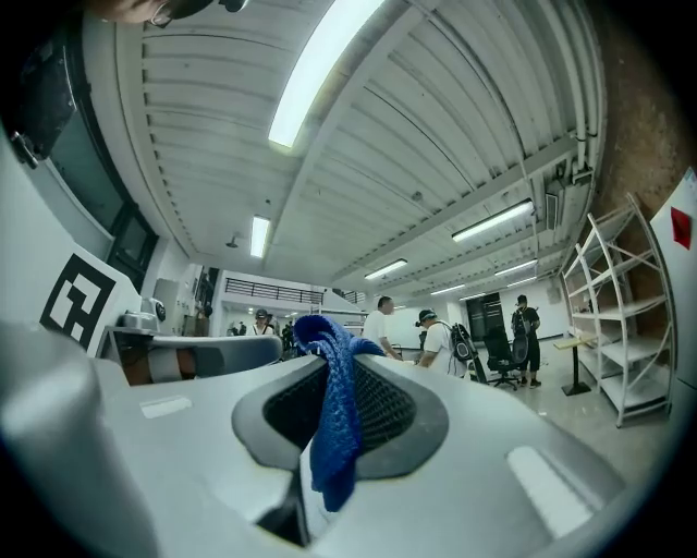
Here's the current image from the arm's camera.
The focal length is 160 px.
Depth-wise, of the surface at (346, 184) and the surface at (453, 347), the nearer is the surface at (453, 347).
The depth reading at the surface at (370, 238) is 2.80 metres.
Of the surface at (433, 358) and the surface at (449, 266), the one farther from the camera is the surface at (449, 266).
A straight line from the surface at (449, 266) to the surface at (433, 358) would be 2.78 metres long.
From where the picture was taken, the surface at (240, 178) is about 1.51 metres away.
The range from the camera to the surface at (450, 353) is 1.43 metres.
